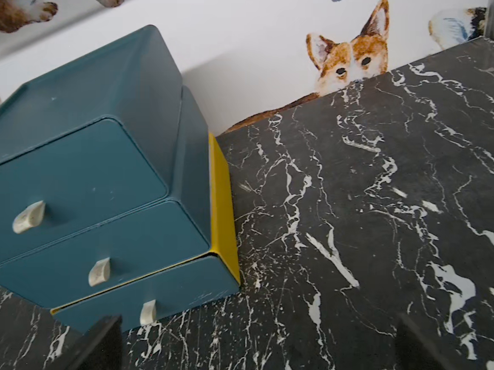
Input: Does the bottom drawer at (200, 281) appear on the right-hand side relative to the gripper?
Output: No.
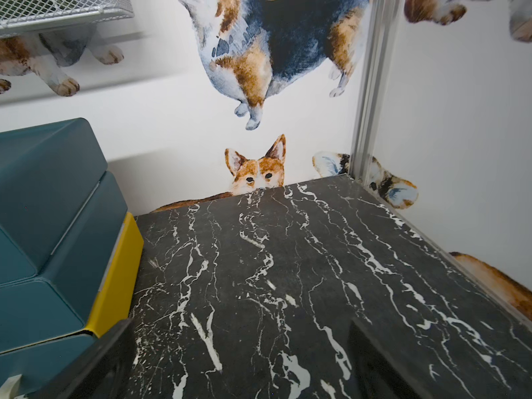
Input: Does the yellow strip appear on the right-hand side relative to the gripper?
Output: No.
